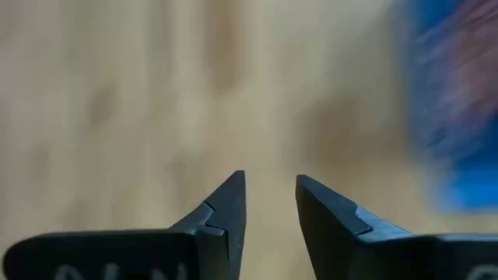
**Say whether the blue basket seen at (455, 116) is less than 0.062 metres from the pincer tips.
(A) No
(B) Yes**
A

